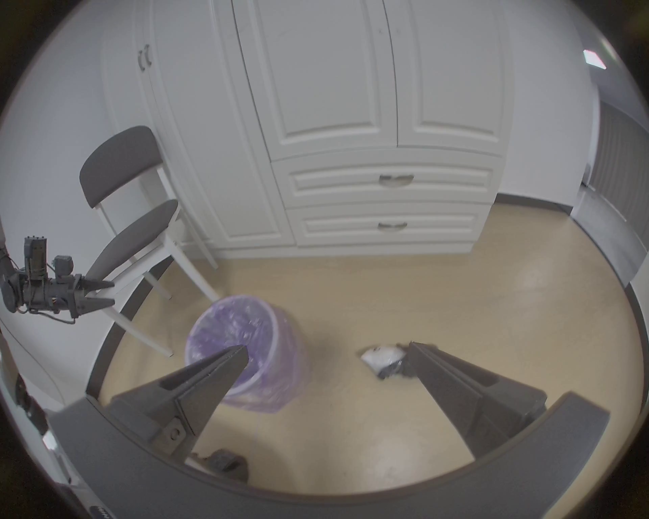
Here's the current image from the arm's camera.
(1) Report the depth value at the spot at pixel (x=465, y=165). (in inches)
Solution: Maybe 16.7in.
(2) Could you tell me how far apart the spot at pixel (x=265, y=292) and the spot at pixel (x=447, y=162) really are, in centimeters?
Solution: It's about 81.6cm.
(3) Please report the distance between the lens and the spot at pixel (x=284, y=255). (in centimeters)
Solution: 84.6cm.
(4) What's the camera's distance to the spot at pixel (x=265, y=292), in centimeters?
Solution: Roughly 70.5cm from the viewpoint.
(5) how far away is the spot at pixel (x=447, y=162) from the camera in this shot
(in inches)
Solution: It's about 17.1in away.
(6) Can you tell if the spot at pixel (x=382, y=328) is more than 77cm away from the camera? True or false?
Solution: false
